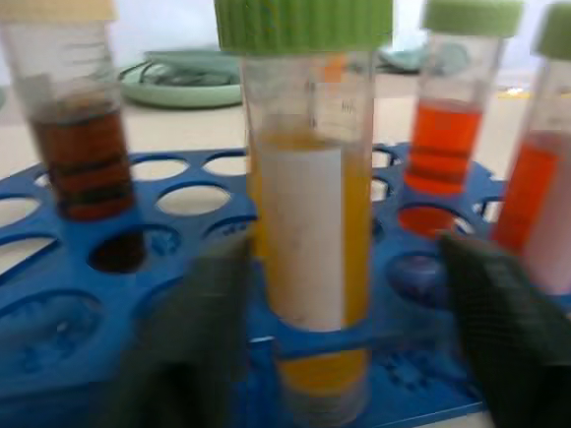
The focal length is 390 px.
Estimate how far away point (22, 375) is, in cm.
8.6
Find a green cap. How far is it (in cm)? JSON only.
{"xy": [305, 14], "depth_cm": 6.6}
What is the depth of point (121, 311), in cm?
10.1
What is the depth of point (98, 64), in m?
0.13
